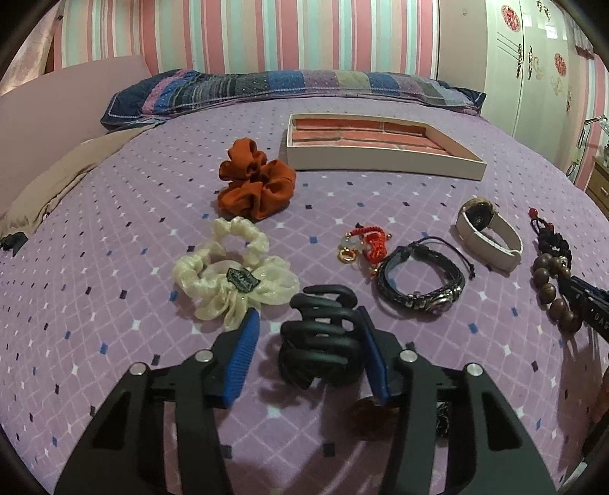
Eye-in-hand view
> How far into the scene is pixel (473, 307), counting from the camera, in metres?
0.140 m
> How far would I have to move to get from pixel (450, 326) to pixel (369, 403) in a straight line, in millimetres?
78 mm
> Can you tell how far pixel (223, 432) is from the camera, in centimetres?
9.1 cm
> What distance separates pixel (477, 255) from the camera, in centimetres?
17.8 cm
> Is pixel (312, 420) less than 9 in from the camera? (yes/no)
Yes
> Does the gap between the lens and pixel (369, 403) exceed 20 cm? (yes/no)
No
